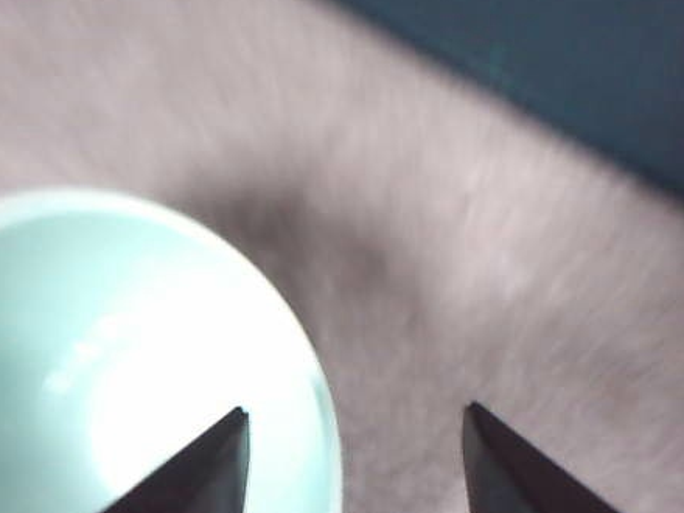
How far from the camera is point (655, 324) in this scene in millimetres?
183

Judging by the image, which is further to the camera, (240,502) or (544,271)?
(544,271)

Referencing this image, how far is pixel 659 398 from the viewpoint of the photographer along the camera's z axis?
0.592 ft

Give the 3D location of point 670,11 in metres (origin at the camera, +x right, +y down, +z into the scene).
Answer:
(0.088, -0.066, 0.188)

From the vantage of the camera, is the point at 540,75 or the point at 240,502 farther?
the point at 540,75

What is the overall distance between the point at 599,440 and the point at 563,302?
0.121ft

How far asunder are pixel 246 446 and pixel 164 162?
0.385 feet

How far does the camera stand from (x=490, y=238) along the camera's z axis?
19.3 centimetres

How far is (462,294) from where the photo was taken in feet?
0.631

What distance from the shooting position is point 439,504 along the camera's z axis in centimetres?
18.7

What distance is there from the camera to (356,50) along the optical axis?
20.5cm

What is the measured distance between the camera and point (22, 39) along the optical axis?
0.737 feet

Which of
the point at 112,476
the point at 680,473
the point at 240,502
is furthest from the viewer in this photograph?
the point at 112,476

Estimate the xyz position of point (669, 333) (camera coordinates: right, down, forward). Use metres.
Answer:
(0.085, 0.020, 0.182)

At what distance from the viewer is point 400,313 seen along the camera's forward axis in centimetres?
19.5

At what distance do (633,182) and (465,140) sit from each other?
1.82 inches

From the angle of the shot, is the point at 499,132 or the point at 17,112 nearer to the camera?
the point at 499,132

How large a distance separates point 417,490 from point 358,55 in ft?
0.407

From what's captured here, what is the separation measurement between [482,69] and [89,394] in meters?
0.146

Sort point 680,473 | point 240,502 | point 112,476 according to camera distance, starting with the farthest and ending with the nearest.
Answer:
point 112,476 > point 680,473 > point 240,502

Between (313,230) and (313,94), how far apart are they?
0.133 ft

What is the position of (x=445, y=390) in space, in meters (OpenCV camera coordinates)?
(0.028, 0.037, 0.190)

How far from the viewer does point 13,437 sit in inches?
7.87
